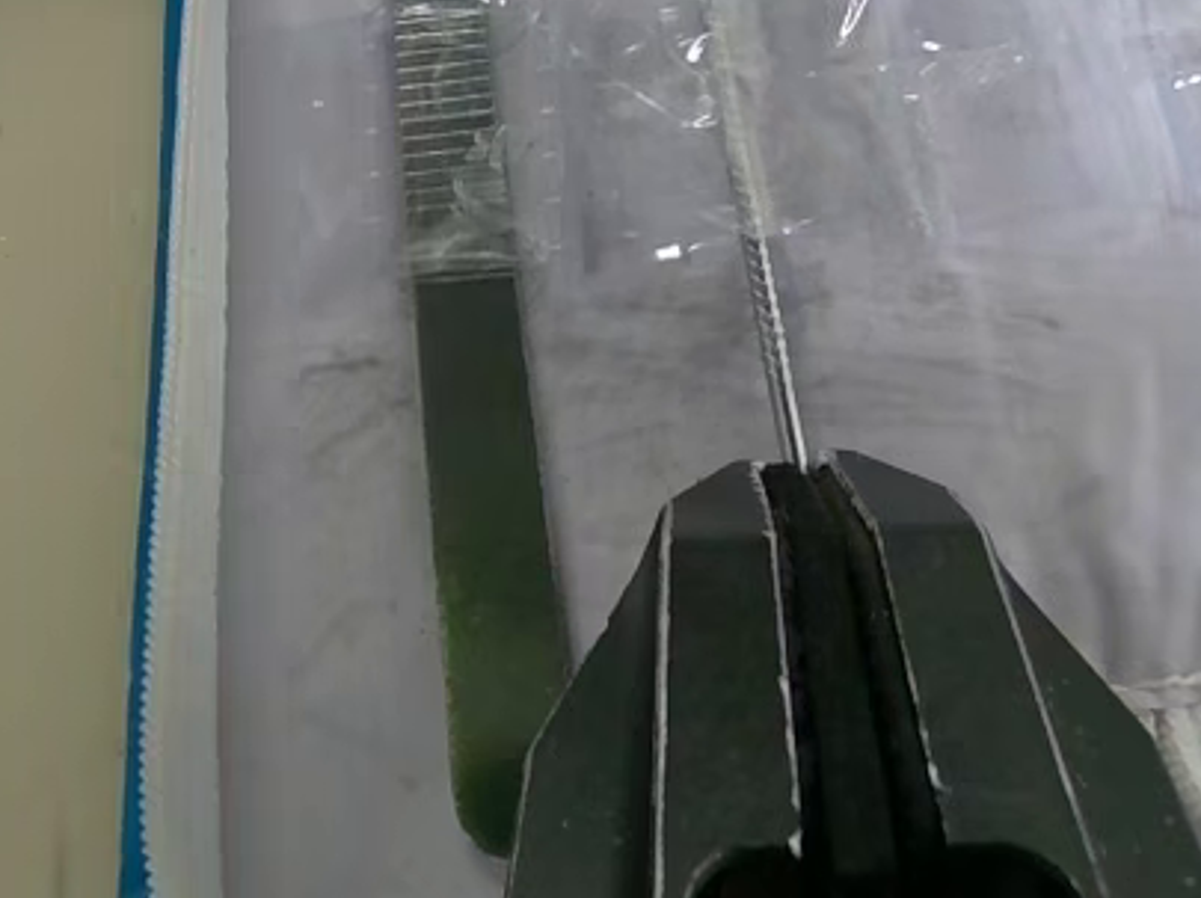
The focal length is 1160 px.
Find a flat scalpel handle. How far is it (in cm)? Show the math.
Location: (455, 371)
Opposite edges: (412, 304), (516, 295)
Apparent span = sqrt((516 - 412)^2 + (304 - 295)^2) = 104 px
Actual span ≈ 1.1 cm
Distance = focal length * actual span / apparent span = 1160 * 1.1 / 104 = 12.3 cm
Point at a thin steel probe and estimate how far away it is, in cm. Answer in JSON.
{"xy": [751, 220], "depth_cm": 11.9}
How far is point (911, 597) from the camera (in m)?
0.069
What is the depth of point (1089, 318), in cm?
11.7
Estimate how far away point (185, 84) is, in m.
0.126
